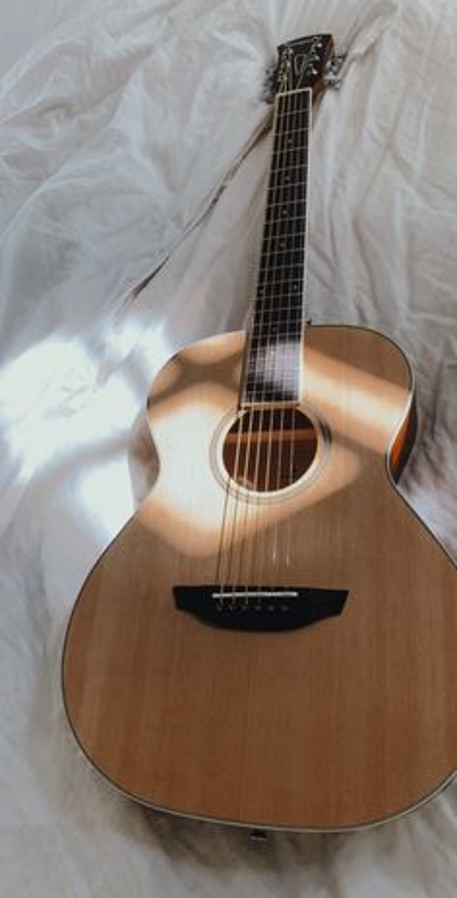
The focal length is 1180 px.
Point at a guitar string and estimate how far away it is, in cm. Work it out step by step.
Location: (248, 440)
Edge pixels: (221, 591), (295, 111)
Size in the image = √((295 − 221)² + (591 − 111)²) = 486 px
True size ≈ 48.6 cm
Distance = focal length × true size ÷ size in the image = 1180 × 48.6 ÷ 486 = 118.0 cm
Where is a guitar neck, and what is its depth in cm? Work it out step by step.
Location: (279, 264)
Edge pixels: (268, 403), (295, 93)
Size in the image = √((295 − 268)² + (403 − 93)²) = 311 px
True size ≈ 35.3 cm
Distance = focal length × true size ÷ size in the image = 1180 × 35.3 ÷ 311 = 133.9 cm
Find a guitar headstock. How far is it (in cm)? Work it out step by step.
Location: (306, 66)
Edge pixels: (270, 84), (343, 55)
Size in the image = √((343 − 270)² + (84 − 55)²) = 79 px
True size ≈ 10.7 cm
Distance = focal length × true size ÷ size in the image = 1180 × 10.7 ÷ 79 = 159.8 cm
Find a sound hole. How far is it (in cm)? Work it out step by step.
Location: (270, 448)
Edge pixels: (225, 465), (314, 428)
Size in the image = √((314 − 225)² + (465 − 428)²) = 96 px
True size ≈ 10.0 cm
Distance = focal length × true size ÷ size in the image = 1180 × 10.0 ÷ 96 = 122.9 cm
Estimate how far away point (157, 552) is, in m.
1.141
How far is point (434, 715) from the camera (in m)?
1.001
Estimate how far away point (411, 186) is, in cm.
146.6
